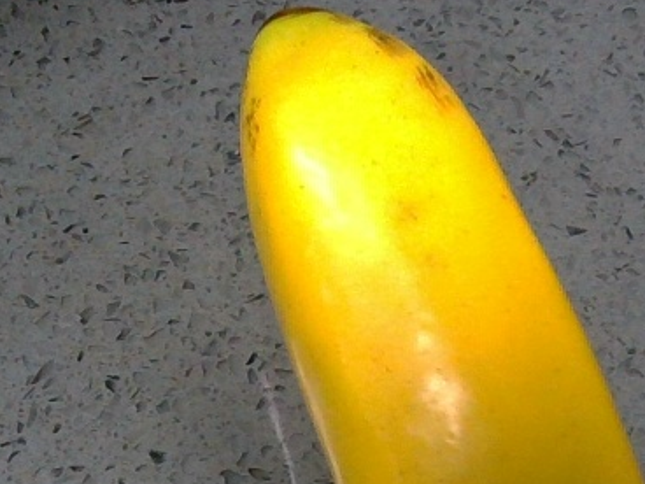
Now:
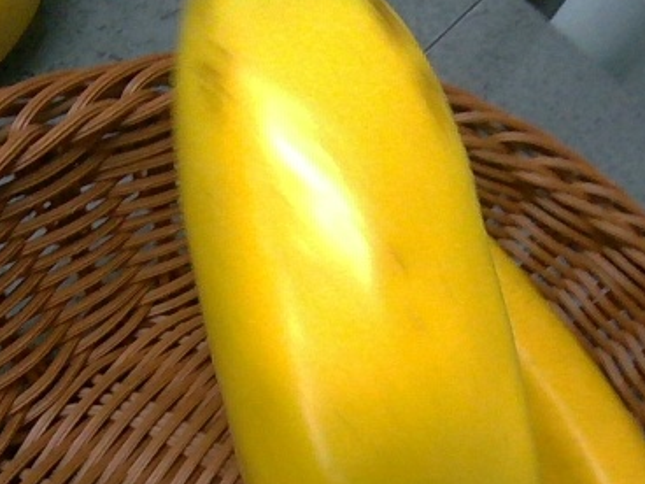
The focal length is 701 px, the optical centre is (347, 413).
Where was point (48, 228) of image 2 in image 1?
out of view
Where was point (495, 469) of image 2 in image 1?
moved
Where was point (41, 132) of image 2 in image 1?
out of view
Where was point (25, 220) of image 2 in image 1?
out of view
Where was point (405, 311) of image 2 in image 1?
moved
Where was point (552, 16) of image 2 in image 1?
out of view
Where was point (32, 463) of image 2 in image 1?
out of view
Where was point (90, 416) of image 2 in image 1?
out of view
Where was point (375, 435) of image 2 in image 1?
moved
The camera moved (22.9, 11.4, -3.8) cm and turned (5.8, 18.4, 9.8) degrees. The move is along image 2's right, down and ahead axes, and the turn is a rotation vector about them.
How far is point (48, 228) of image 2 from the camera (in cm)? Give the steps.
Same point in image 1: out of view, so can't triangulate
Depth by eye ≈ 15.9 cm
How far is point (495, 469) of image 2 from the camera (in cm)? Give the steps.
Same point in image 1: it moved, so can't triangulate
Depth by eye ≈ 8.8 cm
